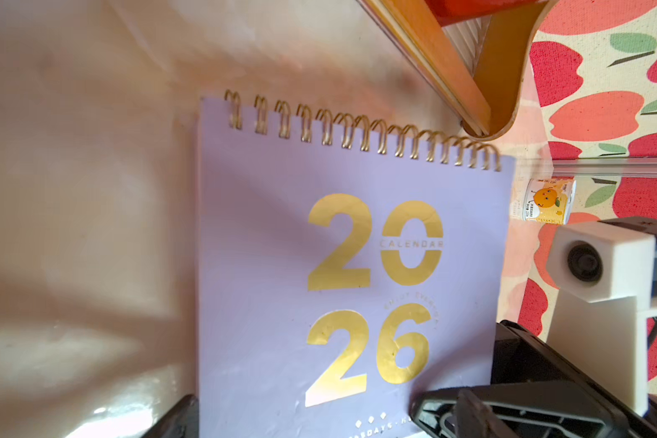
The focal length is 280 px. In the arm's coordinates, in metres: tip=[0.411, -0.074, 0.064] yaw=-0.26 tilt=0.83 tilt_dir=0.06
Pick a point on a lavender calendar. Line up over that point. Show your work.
Lavender calendar: at (352, 243)
Where the gripper would land: (286, 377)
Error right in the picture: about 0.028 m
Error up in the picture: about 0.046 m
Picture right, in the arm's axes = (cos(yaw), sin(yaw)) = (cos(-0.26), sin(-0.26)) = (0.966, -0.257)
Picture up, in the arm's axes = (-sin(yaw), cos(yaw)) = (0.257, 0.966)
Move = error right * picture right + error up * picture up = 0.028 * (0.966, -0.257) + 0.046 * (0.257, 0.966) = (0.039, 0.037) m
Goal = tip + move = (0.411, -0.074) + (0.039, 0.037) = (0.450, -0.037) m
Distance to move = sqrt(0.039^2 + 0.037^2) = 0.054 m
Lined up already (within 0.02 m)? 0.054 >= 0.02, so no
